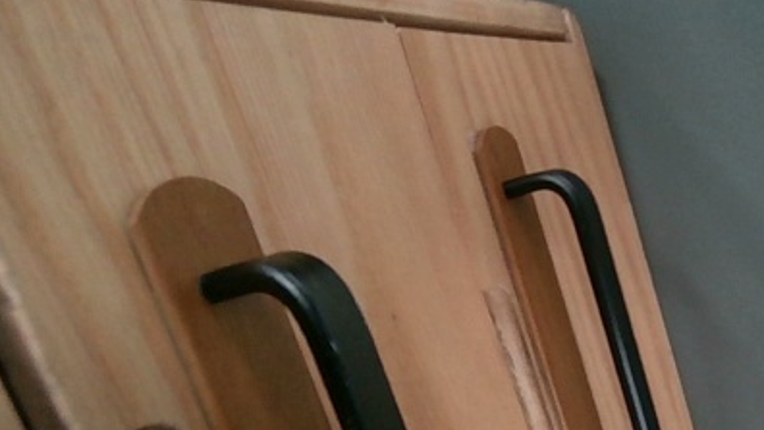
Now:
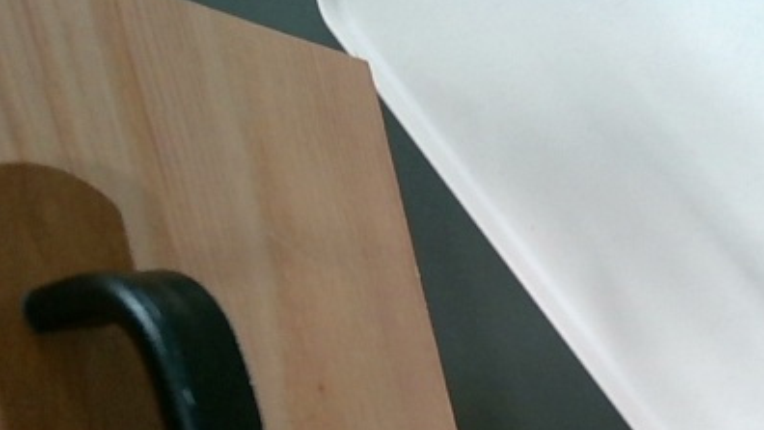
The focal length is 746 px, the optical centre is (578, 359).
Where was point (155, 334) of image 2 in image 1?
moved
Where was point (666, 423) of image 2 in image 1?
out of view
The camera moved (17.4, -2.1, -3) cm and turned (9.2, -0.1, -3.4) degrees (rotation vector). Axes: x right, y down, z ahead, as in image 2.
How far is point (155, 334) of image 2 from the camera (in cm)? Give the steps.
Same point in image 1: it moved, so can't triangulate
Depth ≈ 10.7 cm
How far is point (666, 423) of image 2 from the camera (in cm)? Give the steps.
Same point in image 1: out of view, so can't triangulate
Depth ≈ 35.9 cm
